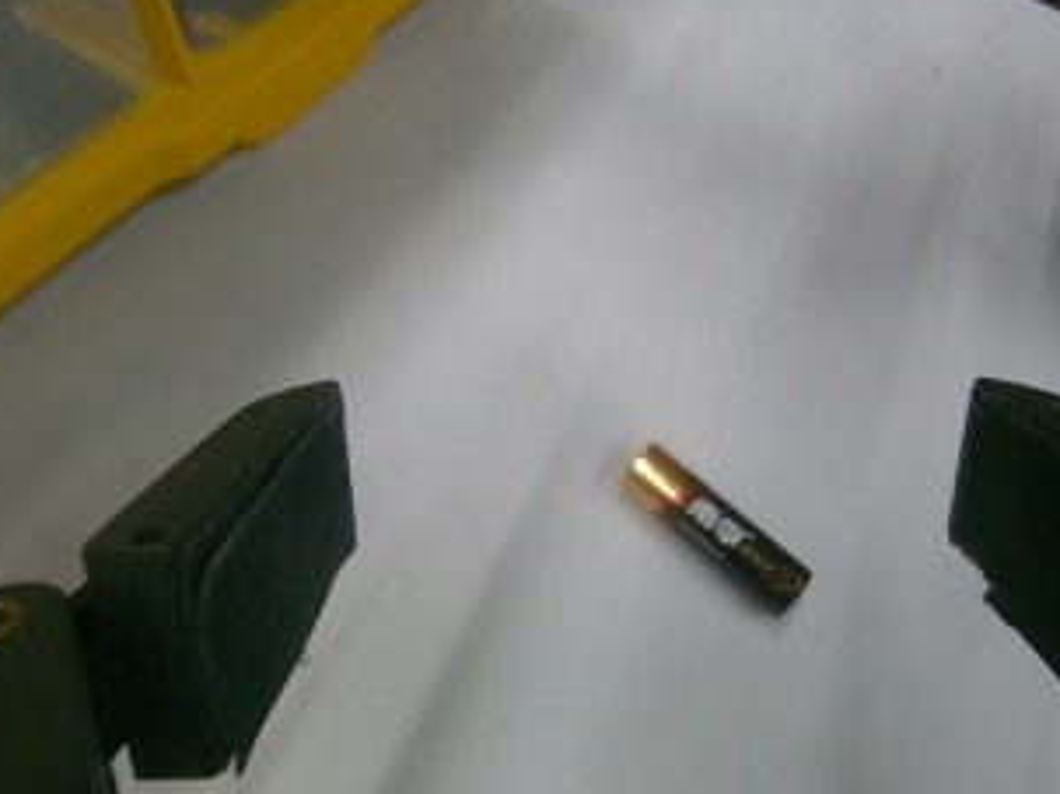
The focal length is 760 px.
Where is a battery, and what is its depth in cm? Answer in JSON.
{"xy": [753, 561], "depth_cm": 17.7}
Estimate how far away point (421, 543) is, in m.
0.179
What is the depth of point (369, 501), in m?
0.182
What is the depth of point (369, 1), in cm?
23.9
